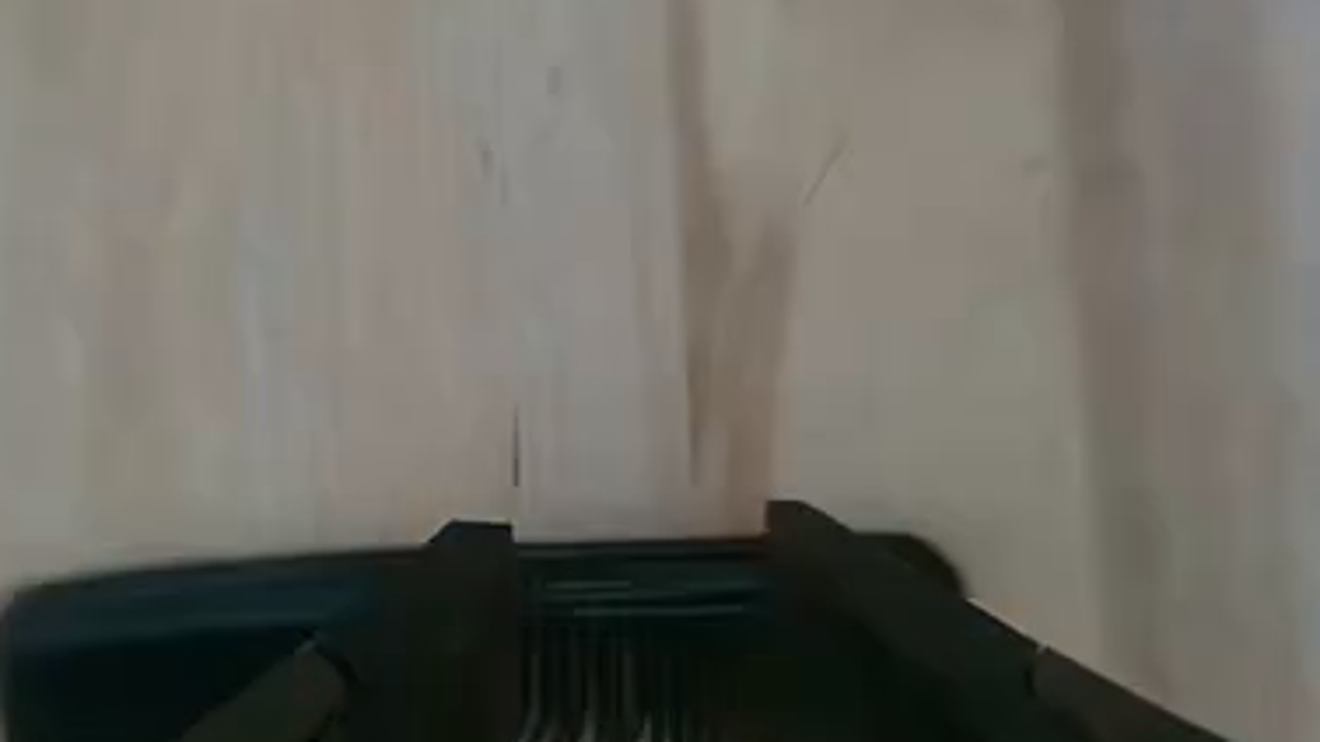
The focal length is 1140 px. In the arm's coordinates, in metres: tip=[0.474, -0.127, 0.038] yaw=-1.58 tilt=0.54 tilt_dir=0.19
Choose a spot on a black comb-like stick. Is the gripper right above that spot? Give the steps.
Black comb-like stick: pixel (603, 645)
Going straight down, the gripper lands at: (642, 542)
Error right in the picture ≈ -0.005 m
Error up in the picture ≈ -0.013 m
Picture right, in the arm's axes = (cos(yaw), sin(yaw)) = (cos(-1.58), sin(-1.58)) = (-0.009, -1.000)
Picture up, in the arm's axes = (-sin(yaw), cos(yaw)) = (1.000, -0.009)
Move = error right · picture right + error up · picture up = -0.005 · (-0.009, -1.000) + (-0.013) · (1.000, -0.009) = (-0.013, 0.005) m
New position = tip + move = (0.474, -0.127) + (-0.013, 0.005) = (0.461, -0.122) m
Length of the move = √((-0.013)² + 0.005²) = 0.014 m
Lined up (within 0.02 m)? 0.014 < 0.02, so yes
